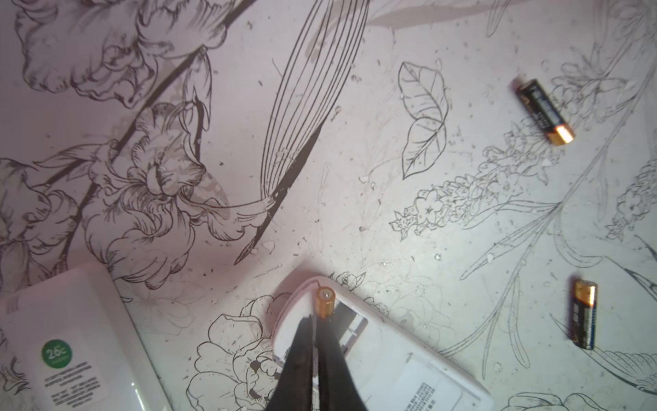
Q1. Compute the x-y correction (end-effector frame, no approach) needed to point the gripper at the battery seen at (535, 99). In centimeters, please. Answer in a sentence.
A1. Shift it 13.6 centimeters right and 7.7 centimeters up.

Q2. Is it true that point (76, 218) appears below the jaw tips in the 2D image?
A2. No.

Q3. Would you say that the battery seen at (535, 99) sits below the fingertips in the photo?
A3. No.

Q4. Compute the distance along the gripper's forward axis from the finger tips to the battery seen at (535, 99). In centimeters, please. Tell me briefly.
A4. Close to 8.9 centimeters.

